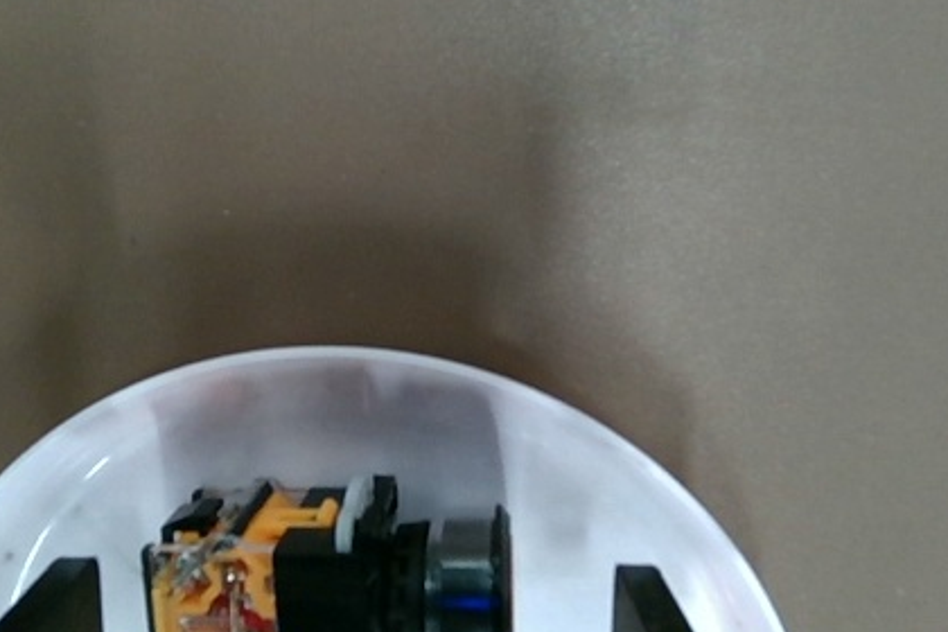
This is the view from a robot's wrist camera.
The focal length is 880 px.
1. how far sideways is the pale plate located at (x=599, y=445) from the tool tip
4.3 cm right
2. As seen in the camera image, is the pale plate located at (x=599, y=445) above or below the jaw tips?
above
